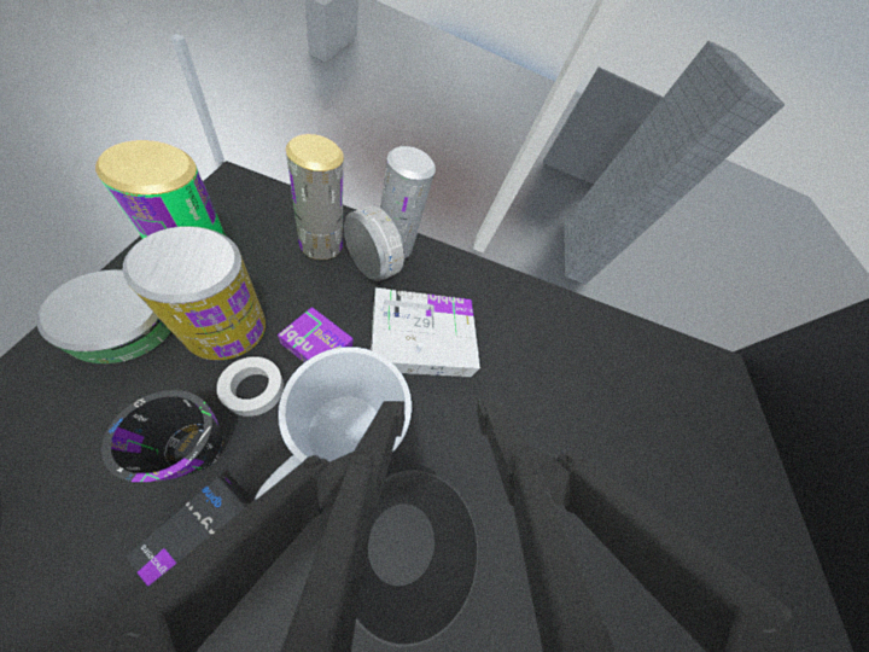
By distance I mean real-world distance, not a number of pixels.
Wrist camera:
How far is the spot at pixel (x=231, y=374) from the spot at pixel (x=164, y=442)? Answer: 2.7 in
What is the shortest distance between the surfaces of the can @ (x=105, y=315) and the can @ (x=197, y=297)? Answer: 0.3 in
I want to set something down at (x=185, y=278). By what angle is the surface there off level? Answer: 0°
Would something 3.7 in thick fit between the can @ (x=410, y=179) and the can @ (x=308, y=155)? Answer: no
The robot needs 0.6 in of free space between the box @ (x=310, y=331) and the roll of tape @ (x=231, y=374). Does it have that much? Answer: yes
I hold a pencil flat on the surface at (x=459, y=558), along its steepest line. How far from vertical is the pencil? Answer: 27°
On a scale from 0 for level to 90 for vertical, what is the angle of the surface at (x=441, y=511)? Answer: 56°
